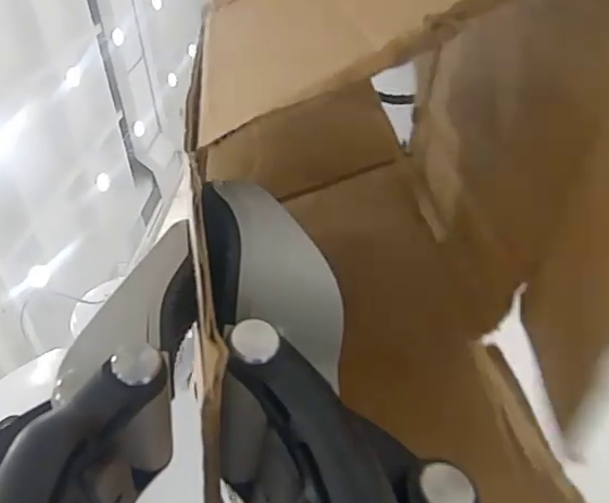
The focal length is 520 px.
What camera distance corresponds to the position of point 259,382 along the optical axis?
0.270 feet

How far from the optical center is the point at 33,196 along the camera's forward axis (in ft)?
14.381

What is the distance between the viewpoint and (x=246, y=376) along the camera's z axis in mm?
84

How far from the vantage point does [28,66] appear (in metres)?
4.244

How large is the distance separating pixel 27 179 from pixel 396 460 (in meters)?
4.913

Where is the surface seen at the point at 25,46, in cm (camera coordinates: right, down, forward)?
(-241.4, -184.7, 418.8)

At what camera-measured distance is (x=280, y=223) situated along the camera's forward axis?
0.364ft

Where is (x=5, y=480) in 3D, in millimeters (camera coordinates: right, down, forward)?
(-39, 31, 64)

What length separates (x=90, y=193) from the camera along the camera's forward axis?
201.91 inches

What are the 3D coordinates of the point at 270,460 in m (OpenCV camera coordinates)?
(-0.005, 0.032, 0.084)

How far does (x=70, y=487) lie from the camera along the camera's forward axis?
0.067 metres

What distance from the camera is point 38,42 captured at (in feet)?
14.208

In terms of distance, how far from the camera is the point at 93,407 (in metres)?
0.076
